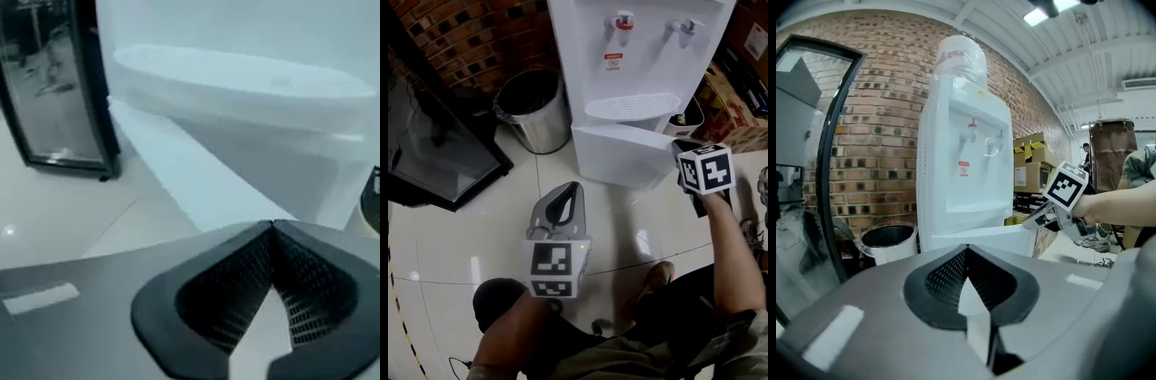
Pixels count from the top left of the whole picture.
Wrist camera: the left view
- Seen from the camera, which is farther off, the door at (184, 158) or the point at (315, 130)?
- the door at (184, 158)
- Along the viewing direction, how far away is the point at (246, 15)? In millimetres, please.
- about 133 mm
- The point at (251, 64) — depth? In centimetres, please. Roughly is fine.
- about 15 cm
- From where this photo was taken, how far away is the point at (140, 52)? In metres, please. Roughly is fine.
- about 0.20 m
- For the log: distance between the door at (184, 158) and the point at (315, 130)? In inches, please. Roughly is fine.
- about 4 in
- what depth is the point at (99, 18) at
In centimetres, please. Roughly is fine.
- about 19 cm
